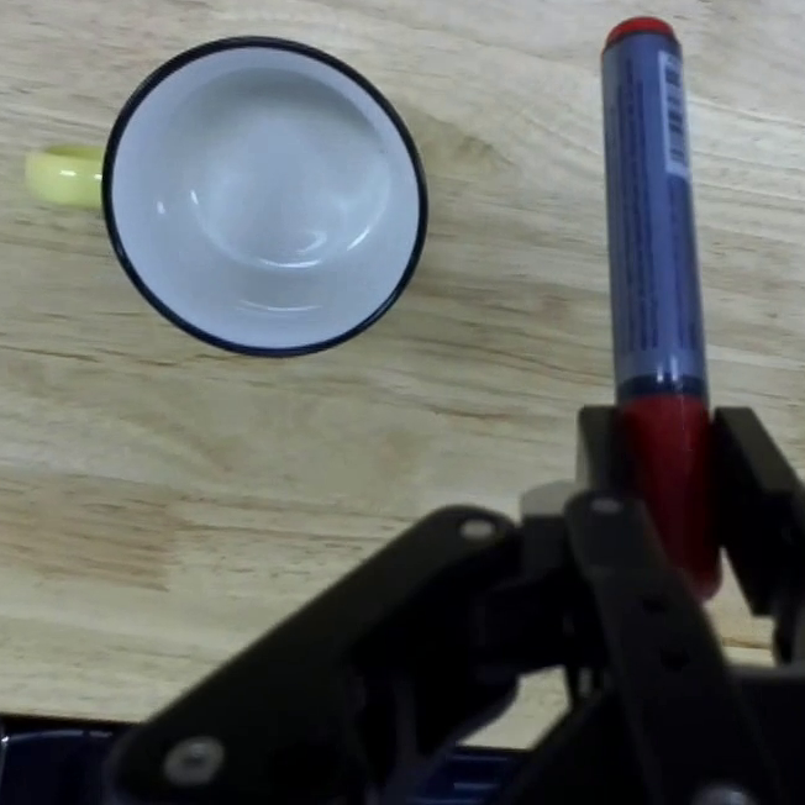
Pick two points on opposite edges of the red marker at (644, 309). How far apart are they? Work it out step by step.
Physical span ≈ 1.7 cm
Edge pixels: (611, 312), (700, 306)
Span in the image = sqrt((700 - 611)^2 + (312 - 306)^2) = 89 px
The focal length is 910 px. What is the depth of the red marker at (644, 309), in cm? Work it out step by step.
Depth = focal length * physical span / span in the image = 910 * 1.7 / 89 = 17.4 cm
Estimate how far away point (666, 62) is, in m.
0.19
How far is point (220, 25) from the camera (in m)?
0.34
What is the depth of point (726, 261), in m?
0.40
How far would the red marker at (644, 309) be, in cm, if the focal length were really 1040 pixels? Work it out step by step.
Depth = focal length * physical span / span in the image = 1040 * 1.7 / 89 = 19.9 cm
